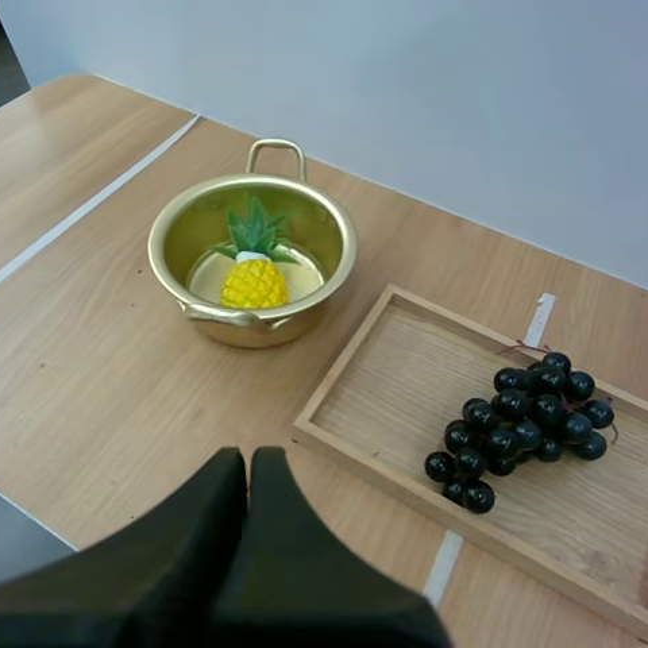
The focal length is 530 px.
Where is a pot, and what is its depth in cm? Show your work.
Pixel: (191, 223)
Edge pixels: (205, 181), (310, 327)
Apparent span = √((310 - 205)² + (327 - 181)²) = 180 px
True span ≈ 16.0 cm
Depth = focal length × true span / apparent span = 530 × 16.0 / 180 = 47.1 cm
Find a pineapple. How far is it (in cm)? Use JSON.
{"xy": [254, 284], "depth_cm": 40.6}
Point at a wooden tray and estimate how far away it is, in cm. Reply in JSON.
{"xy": [596, 529], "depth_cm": 35.2}
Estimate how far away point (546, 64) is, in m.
0.41
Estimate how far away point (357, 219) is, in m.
0.54
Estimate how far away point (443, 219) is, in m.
0.55
